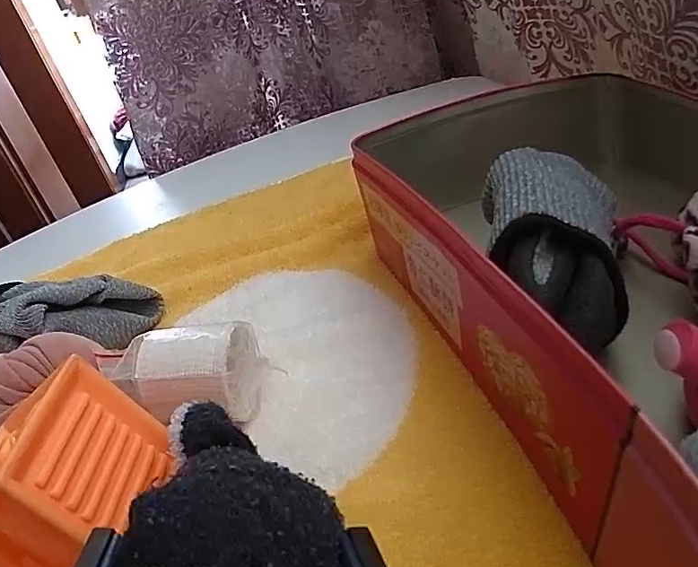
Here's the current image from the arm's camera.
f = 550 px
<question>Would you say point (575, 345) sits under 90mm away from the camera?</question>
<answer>No.</answer>
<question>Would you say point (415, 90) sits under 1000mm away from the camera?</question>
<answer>Yes.</answer>
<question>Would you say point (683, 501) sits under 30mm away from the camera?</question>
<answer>No.</answer>
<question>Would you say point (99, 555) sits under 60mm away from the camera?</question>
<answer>No.</answer>
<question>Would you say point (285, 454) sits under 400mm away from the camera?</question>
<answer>Yes.</answer>
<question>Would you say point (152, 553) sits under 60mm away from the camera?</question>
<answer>No.</answer>
